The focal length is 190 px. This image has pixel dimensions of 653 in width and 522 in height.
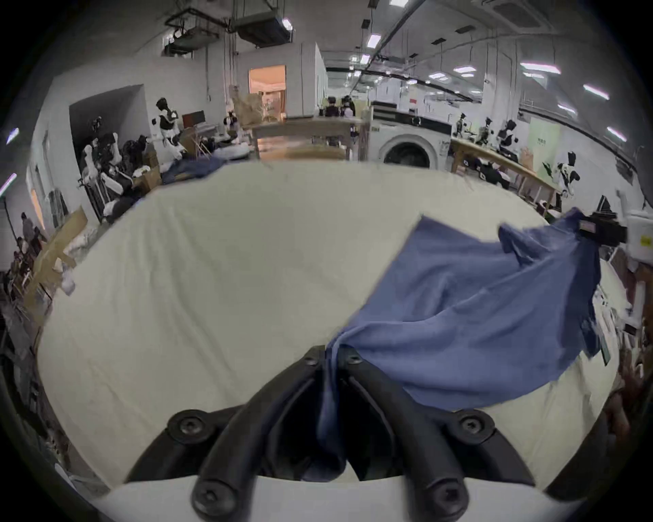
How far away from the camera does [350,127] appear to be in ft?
3.655

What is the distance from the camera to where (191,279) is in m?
0.262

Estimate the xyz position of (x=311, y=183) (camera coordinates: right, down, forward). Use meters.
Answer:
(-0.046, -0.241, 0.560)

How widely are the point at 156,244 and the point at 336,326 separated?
16.63 inches

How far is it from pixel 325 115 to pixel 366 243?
98.06 inches

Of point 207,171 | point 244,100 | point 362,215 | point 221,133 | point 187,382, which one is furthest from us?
point 221,133

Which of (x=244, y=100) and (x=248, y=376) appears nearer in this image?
(x=248, y=376)

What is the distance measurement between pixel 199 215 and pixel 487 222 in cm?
79.7

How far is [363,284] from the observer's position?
272mm

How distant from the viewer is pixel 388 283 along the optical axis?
0.242 metres

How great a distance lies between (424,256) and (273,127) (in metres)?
1.332

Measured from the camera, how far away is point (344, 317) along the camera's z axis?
0.233 metres

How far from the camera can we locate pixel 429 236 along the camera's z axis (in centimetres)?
31.3

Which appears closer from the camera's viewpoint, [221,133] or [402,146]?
[402,146]

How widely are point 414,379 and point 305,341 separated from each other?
0.124 m

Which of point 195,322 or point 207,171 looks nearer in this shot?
point 195,322

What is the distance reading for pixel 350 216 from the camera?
0.411 m

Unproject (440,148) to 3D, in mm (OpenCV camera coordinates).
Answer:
(785, -784, 1034)

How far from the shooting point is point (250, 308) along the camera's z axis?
23.6 centimetres

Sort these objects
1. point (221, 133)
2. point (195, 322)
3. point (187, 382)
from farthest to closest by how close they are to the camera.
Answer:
point (221, 133), point (195, 322), point (187, 382)

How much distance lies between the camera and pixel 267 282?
0.882 feet

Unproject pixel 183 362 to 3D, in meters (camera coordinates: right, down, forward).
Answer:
(-0.173, 0.122, 0.170)

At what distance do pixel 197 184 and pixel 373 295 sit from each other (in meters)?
0.712
